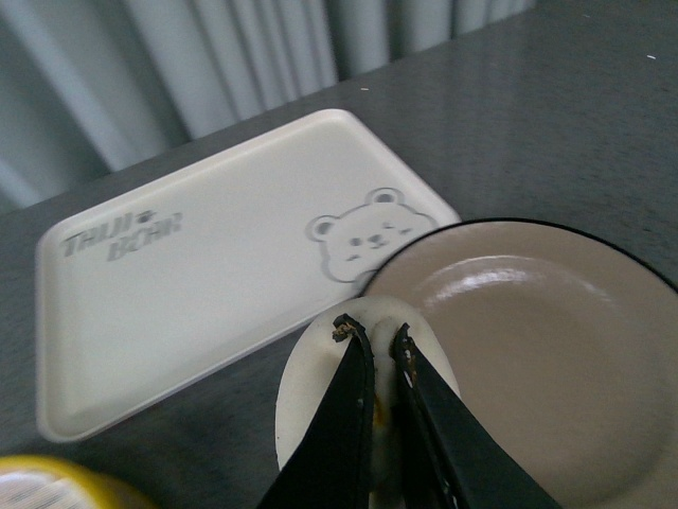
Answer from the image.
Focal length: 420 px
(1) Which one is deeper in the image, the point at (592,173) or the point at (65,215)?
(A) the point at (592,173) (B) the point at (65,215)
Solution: (B)
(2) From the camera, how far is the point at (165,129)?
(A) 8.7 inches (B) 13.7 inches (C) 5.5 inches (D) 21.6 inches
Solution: (D)
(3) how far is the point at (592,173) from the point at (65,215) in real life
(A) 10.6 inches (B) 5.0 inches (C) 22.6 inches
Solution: (C)
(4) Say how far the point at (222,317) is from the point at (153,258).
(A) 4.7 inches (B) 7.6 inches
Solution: (A)
